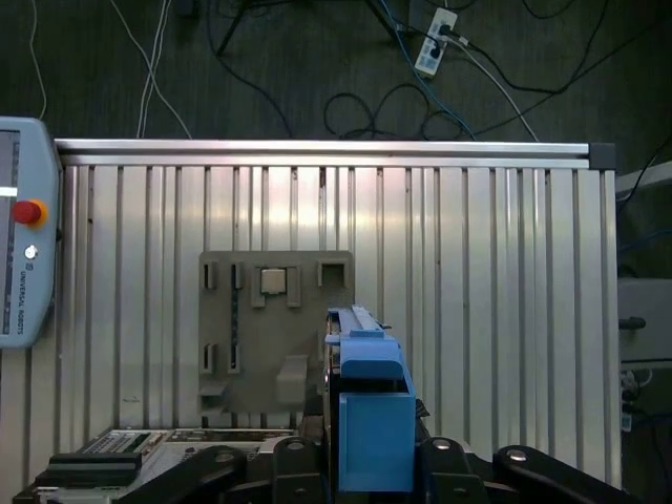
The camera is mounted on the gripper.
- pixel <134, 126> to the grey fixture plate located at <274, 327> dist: 117.8 cm
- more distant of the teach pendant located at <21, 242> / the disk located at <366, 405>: the teach pendant
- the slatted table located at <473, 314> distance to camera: 57.9 cm
